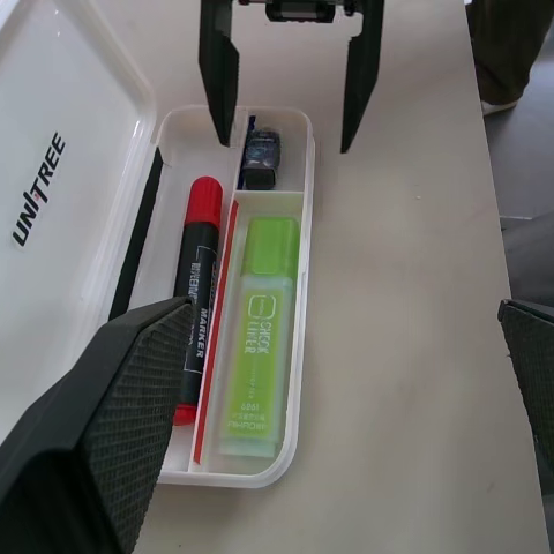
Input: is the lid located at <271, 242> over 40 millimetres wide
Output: no
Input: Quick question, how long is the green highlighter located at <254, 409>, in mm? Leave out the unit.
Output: 108
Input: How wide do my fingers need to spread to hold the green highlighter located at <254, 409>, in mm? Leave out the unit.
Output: 24
